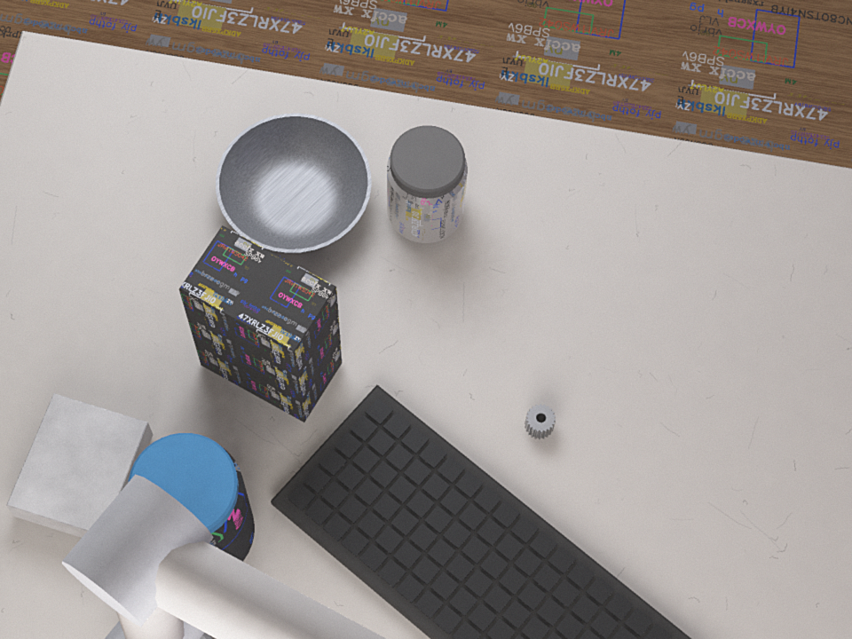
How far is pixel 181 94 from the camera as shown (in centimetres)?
151.3

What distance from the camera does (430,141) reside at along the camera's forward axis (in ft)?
4.554

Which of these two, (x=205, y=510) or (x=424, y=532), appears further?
(x=424, y=532)

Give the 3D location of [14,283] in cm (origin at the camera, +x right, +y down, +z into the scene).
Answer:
(-34.7, -3.0, 144.2)

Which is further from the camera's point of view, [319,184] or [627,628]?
[319,184]

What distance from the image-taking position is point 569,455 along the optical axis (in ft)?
4.574

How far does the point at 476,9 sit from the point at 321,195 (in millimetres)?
893

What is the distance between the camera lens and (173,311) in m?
1.435

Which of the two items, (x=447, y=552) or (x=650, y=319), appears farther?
(x=650, y=319)

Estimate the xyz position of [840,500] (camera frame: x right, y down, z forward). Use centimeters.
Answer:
(33.5, 14.7, 138.4)

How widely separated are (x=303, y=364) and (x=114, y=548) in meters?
0.462

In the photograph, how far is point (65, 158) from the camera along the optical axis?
1.487 meters

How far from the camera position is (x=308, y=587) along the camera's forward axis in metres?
1.349

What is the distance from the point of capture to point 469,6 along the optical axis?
2.297 m

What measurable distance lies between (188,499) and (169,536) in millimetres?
389

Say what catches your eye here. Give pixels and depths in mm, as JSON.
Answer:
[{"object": "gear", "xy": [541, 416], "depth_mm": 1394}]

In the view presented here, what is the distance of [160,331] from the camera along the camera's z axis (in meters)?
1.428

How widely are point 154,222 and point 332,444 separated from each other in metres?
0.257
